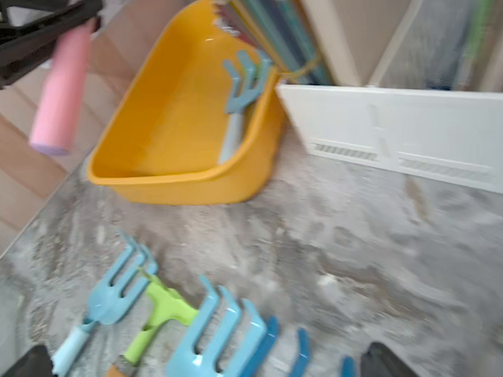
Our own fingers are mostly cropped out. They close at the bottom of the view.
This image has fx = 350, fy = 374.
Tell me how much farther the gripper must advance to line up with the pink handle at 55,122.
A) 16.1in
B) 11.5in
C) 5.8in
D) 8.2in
C
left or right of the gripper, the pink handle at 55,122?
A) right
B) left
B
